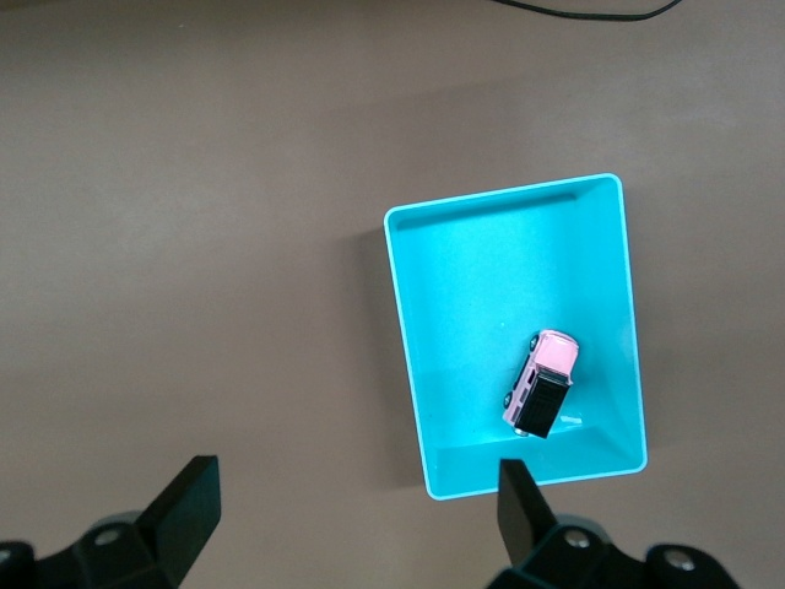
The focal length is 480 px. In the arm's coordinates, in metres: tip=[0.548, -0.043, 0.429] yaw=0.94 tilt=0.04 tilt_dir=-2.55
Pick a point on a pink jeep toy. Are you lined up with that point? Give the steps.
Pink jeep toy: at (532, 404)
Going straight down, the gripper lands at: (396, 309)
Offset right in the image ~ 0.157 m
Offset up in the image ~ -0.106 m
Image right, in the arm's axes = (cos(yaw), sin(yaw)) = (cos(0.94), sin(0.94)) = (0.590, 0.808)
Image up, in the arm's axes = (-sin(yaw), cos(yaw)) = (-0.808, 0.590)
Move = offset right * image right + offset up * image up = 0.157 * (0.590, 0.808) + (-0.106) * (-0.808, 0.590) = (0.178, 0.064) m
New position = tip + move = (0.548, -0.043) + (0.178, 0.064) = (0.726, 0.021) m
Distance to move = sqrt(0.178**2 + 0.064**2) = 0.189 m
Lined up (within 0.02 m)? 0.189 >= 0.02, so no
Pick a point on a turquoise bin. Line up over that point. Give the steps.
Turquoise bin: at (497, 266)
Going straight down, the gripper lands at: (396, 309)
Offset right in the image ~ 0.122 m
Offset up in the image ~ 0.051 m
Image right, in the arm's axes = (cos(yaw), sin(yaw)) = (cos(0.94), sin(0.94)) = (0.590, 0.808)
Image up, in the arm's axes = (-sin(yaw), cos(yaw)) = (-0.808, 0.590)
Move = offset right * image right + offset up * image up = 0.122 * (0.590, 0.808) + 0.051 * (-0.808, 0.590) = (0.031, 0.129) m
New position = tip + move = (0.548, -0.043) + (0.031, 0.129) = (0.579, 0.086) m
Distance to move = sqrt(0.031**2 + 0.129**2) = 0.133 m
Lined up already (within 0.02 m)? 0.133 >= 0.02, so no
